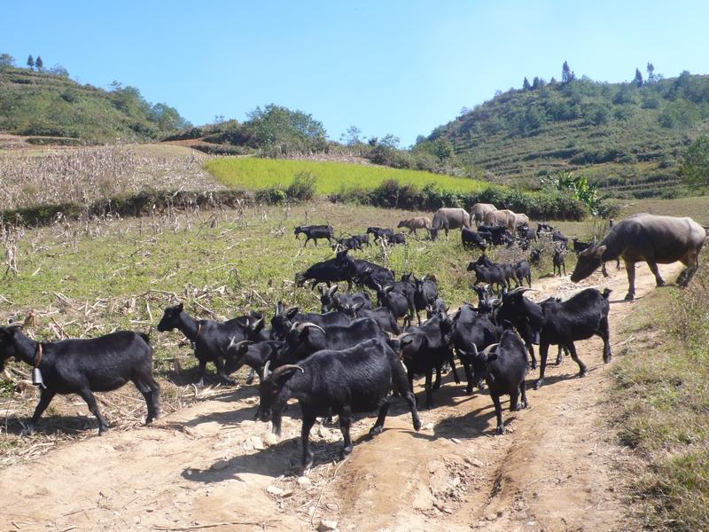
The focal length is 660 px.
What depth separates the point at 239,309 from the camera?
1427cm

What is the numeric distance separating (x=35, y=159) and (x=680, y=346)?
38386 mm

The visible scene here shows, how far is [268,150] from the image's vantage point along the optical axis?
52.4 meters

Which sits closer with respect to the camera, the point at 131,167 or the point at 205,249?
the point at 205,249

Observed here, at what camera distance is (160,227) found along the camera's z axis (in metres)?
25.4

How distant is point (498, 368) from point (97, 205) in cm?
2538

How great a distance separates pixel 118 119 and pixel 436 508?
79637mm

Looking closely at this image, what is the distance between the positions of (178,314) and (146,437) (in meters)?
2.95

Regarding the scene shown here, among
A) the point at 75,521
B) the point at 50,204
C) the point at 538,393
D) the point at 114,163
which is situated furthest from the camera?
the point at 114,163

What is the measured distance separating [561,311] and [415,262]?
8.94 m

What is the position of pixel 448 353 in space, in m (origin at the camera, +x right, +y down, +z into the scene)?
(1.47, 1.36, 10.20)

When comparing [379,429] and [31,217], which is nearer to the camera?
[379,429]

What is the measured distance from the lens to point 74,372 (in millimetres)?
8758

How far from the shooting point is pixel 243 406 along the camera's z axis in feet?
32.9

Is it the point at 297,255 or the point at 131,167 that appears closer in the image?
the point at 297,255

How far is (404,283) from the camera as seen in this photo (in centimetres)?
1425

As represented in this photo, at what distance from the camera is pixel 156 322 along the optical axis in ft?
42.5

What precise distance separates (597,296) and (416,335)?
10.3ft

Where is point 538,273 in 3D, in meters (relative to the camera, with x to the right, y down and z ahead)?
(5.67, 0.23, 20.27)

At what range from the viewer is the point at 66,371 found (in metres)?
8.73

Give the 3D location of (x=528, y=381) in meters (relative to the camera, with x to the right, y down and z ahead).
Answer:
(2.76, 1.83, 10.41)

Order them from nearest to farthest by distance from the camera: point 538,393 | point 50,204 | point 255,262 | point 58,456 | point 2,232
point 58,456, point 538,393, point 255,262, point 2,232, point 50,204

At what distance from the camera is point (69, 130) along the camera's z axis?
6256 centimetres
